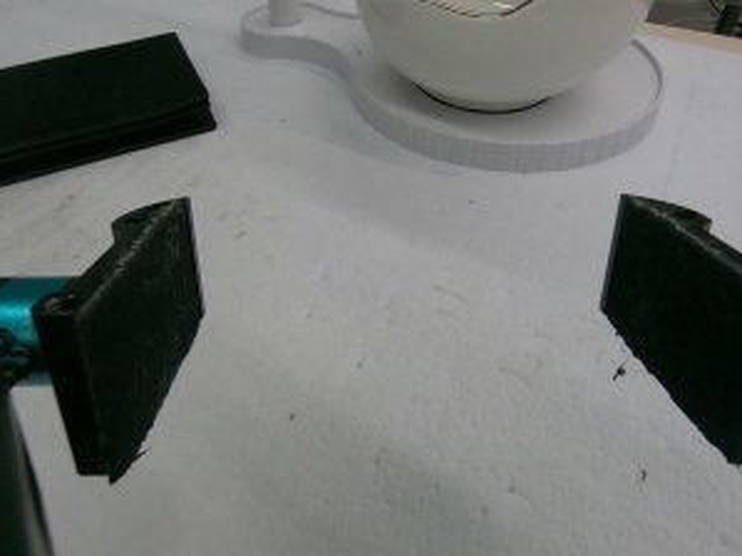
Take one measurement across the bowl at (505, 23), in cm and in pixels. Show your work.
Actual size ≈ 10.9 cm
Edge pixels: (371, 35), (631, 35)
Size in pixels = 631 − 371 = 260 px
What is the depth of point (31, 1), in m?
0.426
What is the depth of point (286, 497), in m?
0.148
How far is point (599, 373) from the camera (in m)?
0.172
